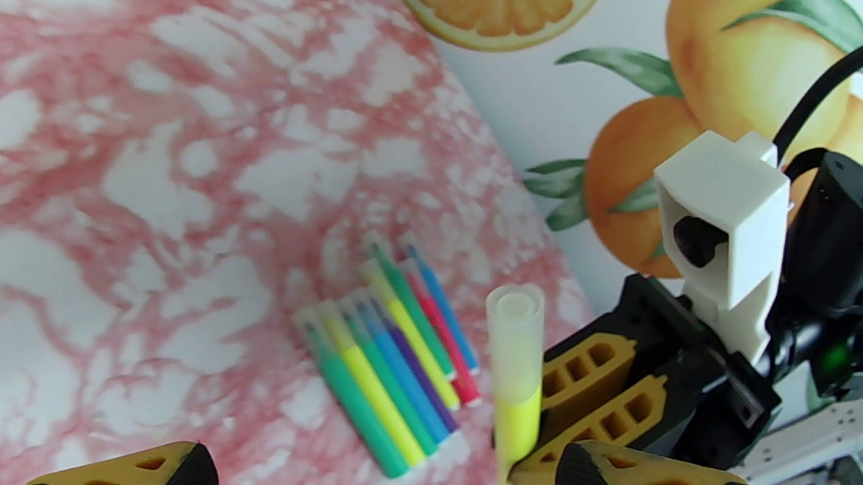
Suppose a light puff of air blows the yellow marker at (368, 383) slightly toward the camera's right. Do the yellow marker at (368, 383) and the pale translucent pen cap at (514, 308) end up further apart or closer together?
closer together
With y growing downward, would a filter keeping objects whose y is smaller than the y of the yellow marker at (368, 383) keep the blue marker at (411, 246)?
yes
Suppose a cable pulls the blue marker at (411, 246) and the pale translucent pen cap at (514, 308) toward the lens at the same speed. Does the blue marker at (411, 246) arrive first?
no
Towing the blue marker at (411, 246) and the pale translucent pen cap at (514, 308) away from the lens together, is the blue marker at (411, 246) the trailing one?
no
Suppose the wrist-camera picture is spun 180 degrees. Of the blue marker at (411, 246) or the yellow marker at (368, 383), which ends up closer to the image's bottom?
the blue marker
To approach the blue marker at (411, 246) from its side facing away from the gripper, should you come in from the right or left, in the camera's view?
right
